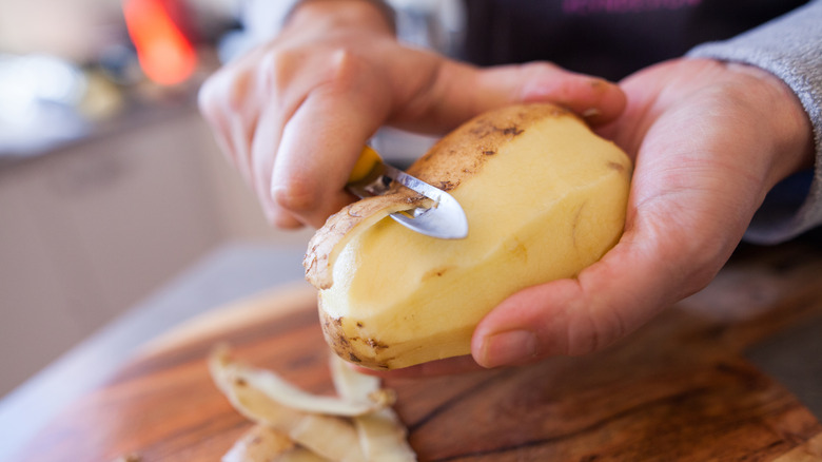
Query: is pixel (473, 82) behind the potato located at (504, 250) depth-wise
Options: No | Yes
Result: Yes
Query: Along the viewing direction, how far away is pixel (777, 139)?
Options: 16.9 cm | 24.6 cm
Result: 24.6 cm
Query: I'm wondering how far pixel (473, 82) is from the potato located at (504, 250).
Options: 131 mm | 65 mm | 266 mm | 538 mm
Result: 131 mm
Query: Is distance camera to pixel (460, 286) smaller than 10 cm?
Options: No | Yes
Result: No
